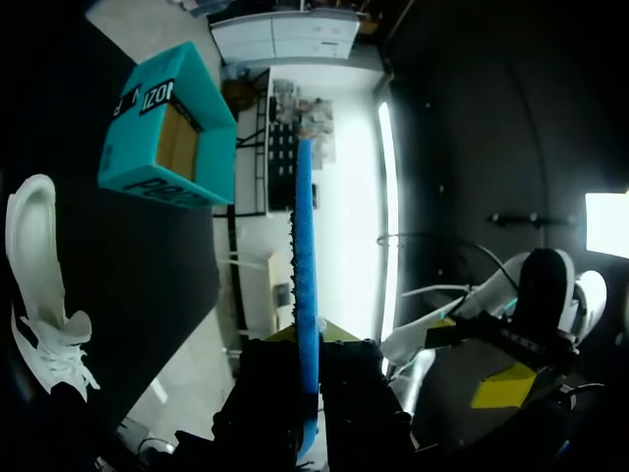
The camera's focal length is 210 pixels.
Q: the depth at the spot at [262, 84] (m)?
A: 2.55 m
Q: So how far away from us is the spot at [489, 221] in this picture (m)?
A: 1.79 m
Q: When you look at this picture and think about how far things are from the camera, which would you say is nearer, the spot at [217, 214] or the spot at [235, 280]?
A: the spot at [217, 214]
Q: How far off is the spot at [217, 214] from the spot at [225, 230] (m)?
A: 0.34 m
